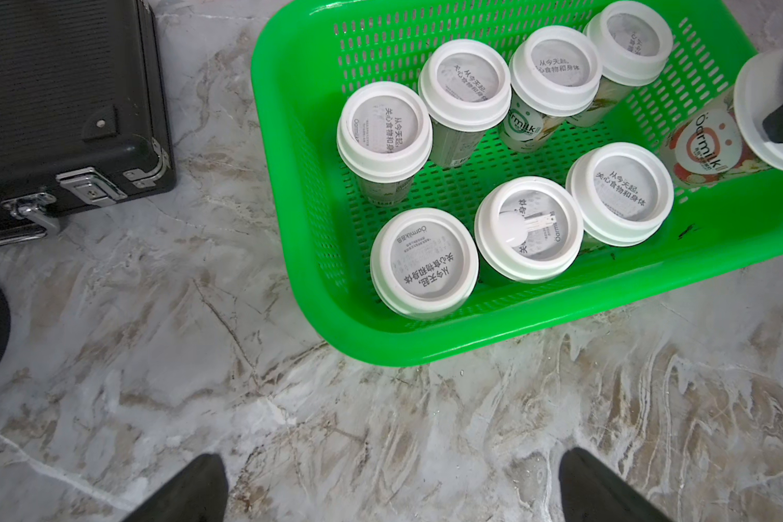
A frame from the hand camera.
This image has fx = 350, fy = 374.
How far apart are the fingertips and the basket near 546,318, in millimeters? about 141 mm
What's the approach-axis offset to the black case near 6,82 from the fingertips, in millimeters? about 241 mm
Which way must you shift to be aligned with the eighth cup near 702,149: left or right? right
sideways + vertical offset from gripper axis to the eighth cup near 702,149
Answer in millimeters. 216 mm to the right, 47 mm up
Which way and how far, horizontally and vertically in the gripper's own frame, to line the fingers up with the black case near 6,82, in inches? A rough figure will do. 12 in to the left, 3 in up
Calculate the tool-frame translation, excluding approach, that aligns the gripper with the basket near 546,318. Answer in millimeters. 90 mm to the right, 28 mm down
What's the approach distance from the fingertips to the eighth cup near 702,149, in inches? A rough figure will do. about 7 in
